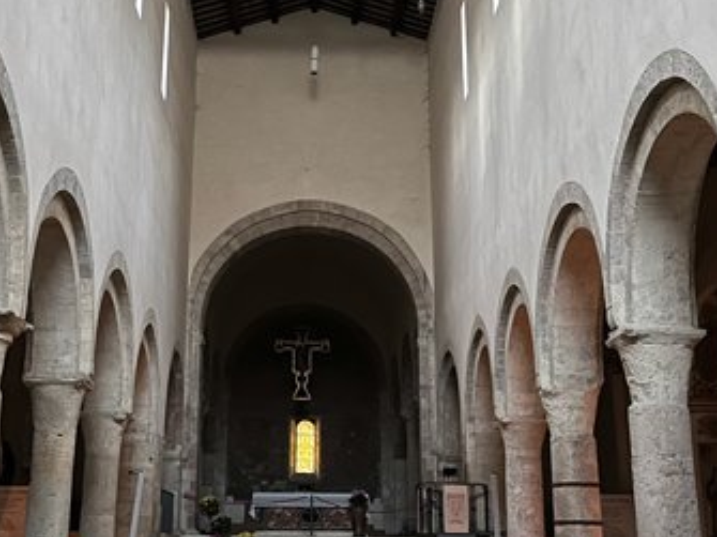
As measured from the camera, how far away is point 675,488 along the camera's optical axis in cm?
842

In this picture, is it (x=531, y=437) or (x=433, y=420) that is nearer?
(x=531, y=437)

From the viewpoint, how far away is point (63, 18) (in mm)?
10267

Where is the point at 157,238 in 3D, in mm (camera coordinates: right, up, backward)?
(-2847, 425, -16438)

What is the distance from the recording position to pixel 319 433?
27647mm

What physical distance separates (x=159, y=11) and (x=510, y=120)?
5.84 m

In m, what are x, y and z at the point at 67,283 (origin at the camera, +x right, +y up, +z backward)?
(-2.82, -0.14, -11.25)

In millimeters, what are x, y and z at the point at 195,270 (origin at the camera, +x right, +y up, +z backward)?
(-2797, -34, -20005)

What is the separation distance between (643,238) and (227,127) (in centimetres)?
1309

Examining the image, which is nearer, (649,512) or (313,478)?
(649,512)

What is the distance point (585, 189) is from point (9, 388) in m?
14.8

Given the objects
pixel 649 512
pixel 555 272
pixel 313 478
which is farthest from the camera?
pixel 313 478

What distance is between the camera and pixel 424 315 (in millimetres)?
20050

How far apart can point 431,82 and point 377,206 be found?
2471 mm

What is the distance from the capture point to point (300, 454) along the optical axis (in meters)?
26.5

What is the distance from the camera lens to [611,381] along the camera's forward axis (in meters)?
19.7

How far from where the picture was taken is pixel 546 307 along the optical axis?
36.8 feet

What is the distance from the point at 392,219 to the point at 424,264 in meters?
0.98

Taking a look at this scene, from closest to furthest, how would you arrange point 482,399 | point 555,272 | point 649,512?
point 649,512 → point 555,272 → point 482,399

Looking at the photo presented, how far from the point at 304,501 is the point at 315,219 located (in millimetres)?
5844

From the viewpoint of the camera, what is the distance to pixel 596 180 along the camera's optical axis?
31.2 feet

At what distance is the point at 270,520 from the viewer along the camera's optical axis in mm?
20974

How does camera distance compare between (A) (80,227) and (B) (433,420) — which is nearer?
(A) (80,227)
